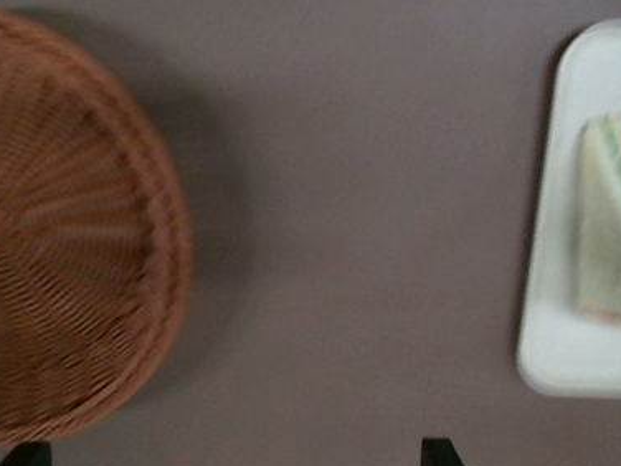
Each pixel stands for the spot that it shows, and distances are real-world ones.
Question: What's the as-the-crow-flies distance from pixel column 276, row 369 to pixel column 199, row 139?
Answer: 0.179 m.

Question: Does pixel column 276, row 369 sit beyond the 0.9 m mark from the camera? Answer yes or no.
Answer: No.

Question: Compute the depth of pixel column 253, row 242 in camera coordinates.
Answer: 0.454 m.

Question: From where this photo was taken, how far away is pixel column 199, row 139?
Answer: 0.433 m.

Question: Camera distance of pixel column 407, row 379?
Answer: 0.484 m.

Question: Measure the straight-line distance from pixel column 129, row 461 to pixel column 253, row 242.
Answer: 0.205 m.

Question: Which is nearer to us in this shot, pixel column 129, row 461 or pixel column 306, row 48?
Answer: Pixel column 306, row 48.

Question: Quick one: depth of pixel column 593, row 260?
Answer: 0.451 m.

